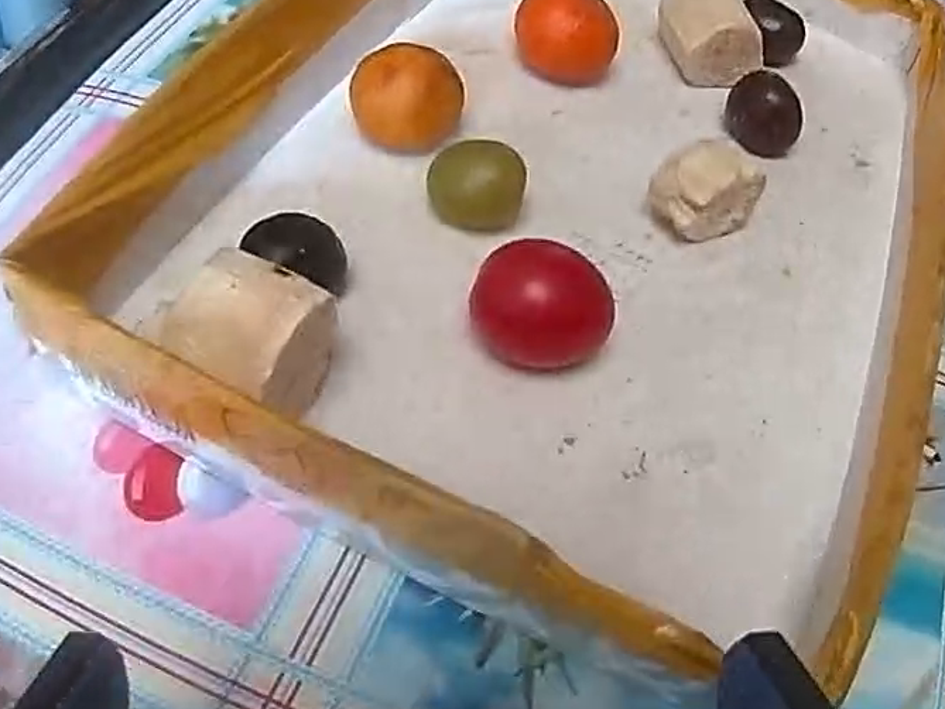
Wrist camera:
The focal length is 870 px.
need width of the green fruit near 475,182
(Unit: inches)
1.0 in.
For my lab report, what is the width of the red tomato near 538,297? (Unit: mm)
33 mm.
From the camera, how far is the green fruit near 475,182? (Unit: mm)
218 mm.
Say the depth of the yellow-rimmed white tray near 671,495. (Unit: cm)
18.8 cm.
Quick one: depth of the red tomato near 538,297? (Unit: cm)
18.9 cm.
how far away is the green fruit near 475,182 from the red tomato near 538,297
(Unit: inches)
1.8 in.
